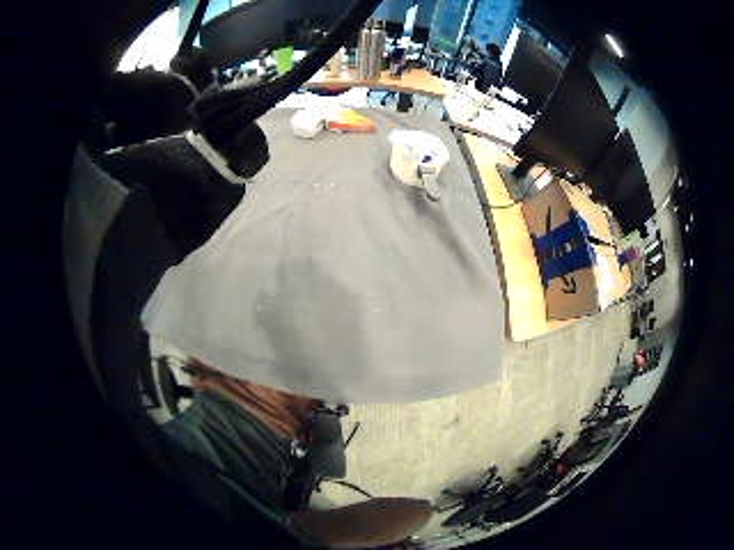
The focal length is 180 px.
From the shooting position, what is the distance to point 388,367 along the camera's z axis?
252 millimetres

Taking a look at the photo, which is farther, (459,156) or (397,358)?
(459,156)

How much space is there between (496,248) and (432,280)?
25.2 centimetres

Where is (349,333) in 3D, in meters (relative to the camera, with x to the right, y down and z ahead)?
(-0.033, 0.133, 0.267)

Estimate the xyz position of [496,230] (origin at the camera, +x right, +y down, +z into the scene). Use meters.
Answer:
(0.345, -0.056, 0.420)

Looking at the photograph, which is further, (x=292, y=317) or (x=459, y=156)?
(x=459, y=156)

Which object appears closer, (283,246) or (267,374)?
(267,374)

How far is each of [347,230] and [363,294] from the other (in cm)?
12.5

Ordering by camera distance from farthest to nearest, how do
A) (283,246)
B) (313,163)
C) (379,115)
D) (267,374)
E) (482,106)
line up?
(482,106) > (379,115) > (313,163) > (283,246) > (267,374)

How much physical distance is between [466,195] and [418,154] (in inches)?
6.83

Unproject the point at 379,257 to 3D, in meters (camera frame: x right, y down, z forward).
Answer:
(0.016, 0.013, 0.321)

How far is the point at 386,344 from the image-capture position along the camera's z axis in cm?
26.6

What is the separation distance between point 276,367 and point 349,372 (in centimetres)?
11.9

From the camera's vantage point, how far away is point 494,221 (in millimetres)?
430

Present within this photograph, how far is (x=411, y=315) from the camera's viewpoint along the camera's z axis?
0.946 feet

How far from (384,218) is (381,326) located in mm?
204

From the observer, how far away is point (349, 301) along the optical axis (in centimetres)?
28.6

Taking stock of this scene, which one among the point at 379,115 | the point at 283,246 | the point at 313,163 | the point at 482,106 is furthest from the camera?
the point at 482,106

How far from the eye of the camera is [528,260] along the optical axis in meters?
0.396

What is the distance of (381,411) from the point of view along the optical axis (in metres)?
0.814

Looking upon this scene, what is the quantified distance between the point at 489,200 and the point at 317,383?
614 millimetres

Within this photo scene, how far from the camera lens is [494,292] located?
31.3 centimetres

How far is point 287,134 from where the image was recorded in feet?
1.456
